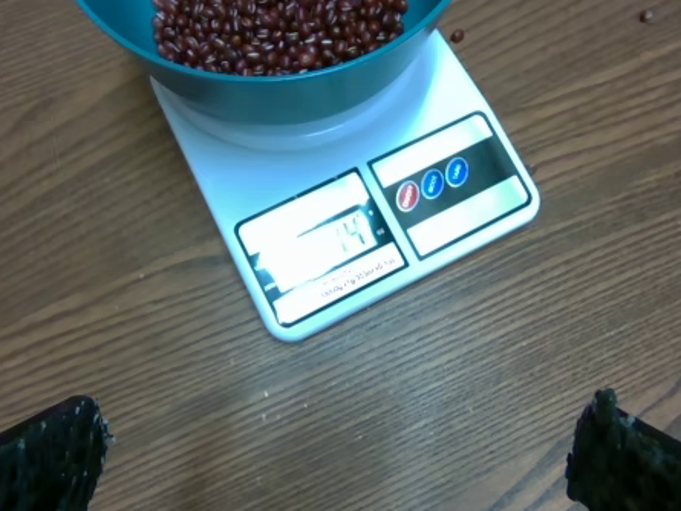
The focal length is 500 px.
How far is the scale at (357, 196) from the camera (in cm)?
25.9
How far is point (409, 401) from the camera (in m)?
0.238
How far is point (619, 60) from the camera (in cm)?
29.4
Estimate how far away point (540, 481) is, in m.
0.229
